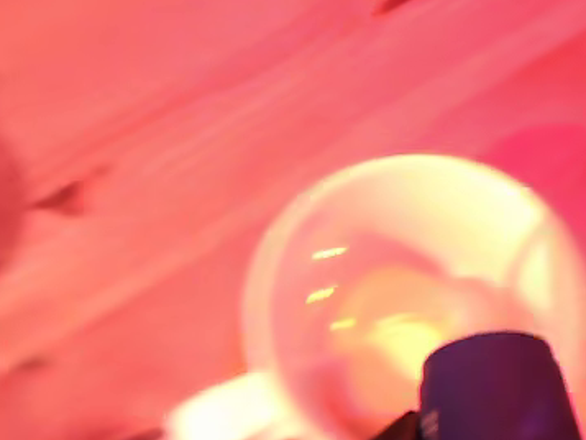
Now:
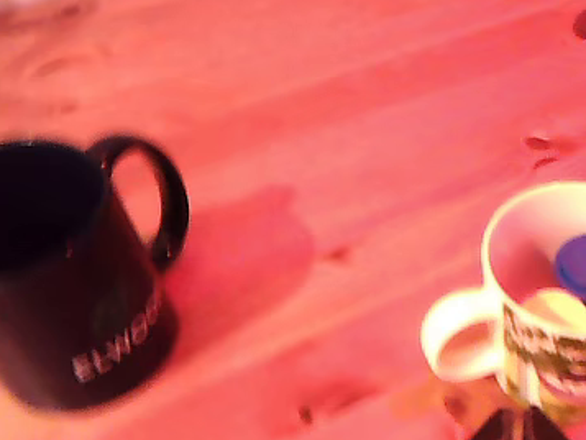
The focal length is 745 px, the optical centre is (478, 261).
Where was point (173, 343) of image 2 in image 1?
out of view
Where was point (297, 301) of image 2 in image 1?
[6, 290]
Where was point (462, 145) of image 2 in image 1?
out of view
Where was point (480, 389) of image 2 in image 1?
hidden
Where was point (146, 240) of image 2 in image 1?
out of view
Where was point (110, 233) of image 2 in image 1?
out of view
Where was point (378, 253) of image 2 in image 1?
[133, 192]
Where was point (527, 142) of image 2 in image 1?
out of view
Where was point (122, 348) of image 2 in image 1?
out of view
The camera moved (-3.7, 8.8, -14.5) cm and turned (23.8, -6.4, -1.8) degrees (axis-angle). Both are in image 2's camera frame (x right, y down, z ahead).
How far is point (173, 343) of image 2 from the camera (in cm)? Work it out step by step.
Match in image 1: out of view, so can't triangulate
Estimated depth ≈ 36.4 cm
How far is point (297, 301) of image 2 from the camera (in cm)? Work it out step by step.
Match in image 1: (6, 290)
Lens distortion: small
Without the rotation = (6, 290) rotated by (-23.8, 6.4, 1.8) degrees = (70, 597)
Shift in y = 597 − 301 = 296 px
Pixels from centre = 597 − 261 = 336 px
Depth = (focal length × move down − pixels from centre × move ahead) ÷ shift = (745 × 8.8 − 336 × (-14.5)) ÷ 296 = (6556 − (-4872)) ÷ 296 = 11428 ÷ 296 = 38.6 cm
